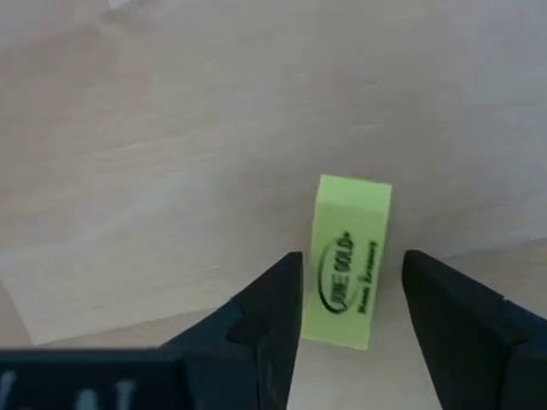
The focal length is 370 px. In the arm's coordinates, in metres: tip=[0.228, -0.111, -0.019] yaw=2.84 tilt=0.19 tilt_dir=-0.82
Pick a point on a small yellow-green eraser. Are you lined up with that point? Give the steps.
Small yellow-green eraser: at (350, 262)
Where the gripper would land: (361, 269)
Gap right in the picture ≈ -0.002 m
Gap up in the picture ≈ 0.004 m
Picture right, in the arm's axes = (cos(yaw), sin(yaw)) = (cos(2.84), sin(2.84)) = (-0.955, 0.297)
Picture up, in the arm's axes = (-sin(yaw), cos(yaw)) = (-0.297, -0.955)
Move = gap right × picture right + gap up × picture up = -0.002 × (-0.955, 0.297) + 0.004 × (-0.297, -0.955) = (0.001, -0.004) m
Goal = tip + move = (0.228, -0.111) + (0.001, -0.004) = (0.229, -0.115) m
Distance to move = √(0.001² + (-0.004)²) = 0.004 m
Lined up (within 0.02 m)? 0.004 < 0.02, so yes
